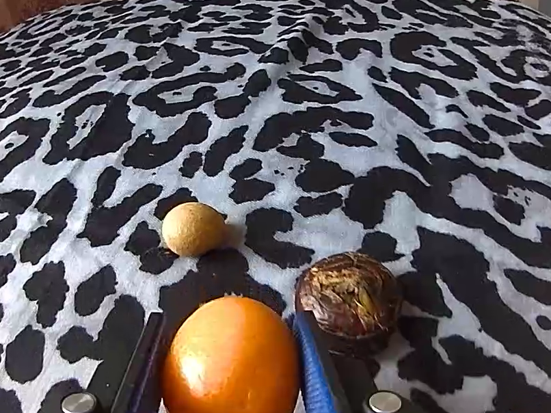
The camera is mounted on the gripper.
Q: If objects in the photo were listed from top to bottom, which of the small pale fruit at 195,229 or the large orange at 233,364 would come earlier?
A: The small pale fruit.
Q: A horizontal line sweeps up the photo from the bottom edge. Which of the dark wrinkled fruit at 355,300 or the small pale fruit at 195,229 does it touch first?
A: The dark wrinkled fruit.
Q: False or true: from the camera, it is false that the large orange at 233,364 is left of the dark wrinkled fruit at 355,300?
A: False.
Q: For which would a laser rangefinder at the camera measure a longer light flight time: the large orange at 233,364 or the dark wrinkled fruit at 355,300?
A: The dark wrinkled fruit.
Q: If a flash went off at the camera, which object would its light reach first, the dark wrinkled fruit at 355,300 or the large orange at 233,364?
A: The large orange.
